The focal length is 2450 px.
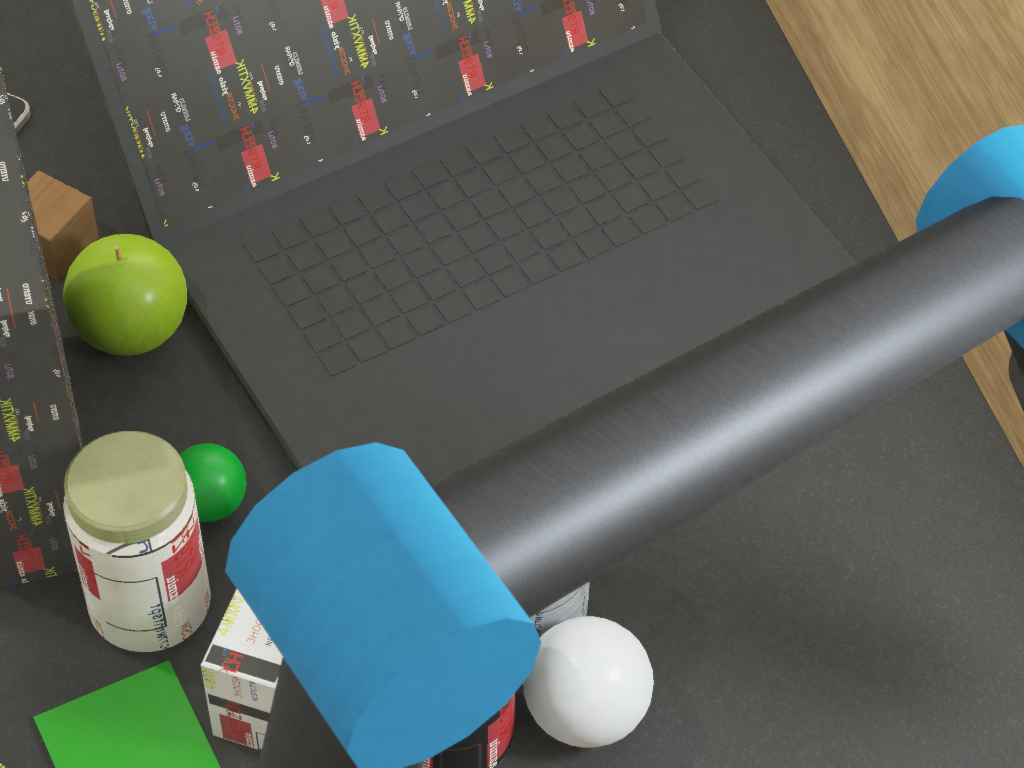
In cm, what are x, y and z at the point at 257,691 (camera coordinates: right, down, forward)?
(-12.6, 15.2, 121.2)

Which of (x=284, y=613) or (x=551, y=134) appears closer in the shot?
(x=284, y=613)

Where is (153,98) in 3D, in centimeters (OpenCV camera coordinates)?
(-20.6, -16.4, 141.1)

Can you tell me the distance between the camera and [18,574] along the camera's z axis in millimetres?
1314

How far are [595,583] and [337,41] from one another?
36.6 centimetres

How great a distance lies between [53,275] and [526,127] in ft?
0.984

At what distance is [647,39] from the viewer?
5.080ft

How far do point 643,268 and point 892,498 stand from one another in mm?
203

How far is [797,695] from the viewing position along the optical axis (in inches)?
50.75

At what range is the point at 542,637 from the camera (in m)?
1.250

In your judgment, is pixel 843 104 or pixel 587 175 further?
pixel 843 104

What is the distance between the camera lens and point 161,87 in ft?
4.628

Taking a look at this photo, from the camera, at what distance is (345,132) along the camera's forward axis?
1474 mm

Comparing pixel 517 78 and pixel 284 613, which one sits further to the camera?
pixel 517 78

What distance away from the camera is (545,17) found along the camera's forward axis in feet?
4.954

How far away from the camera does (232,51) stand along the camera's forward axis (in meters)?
1.423

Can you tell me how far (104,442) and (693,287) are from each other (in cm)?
38.1
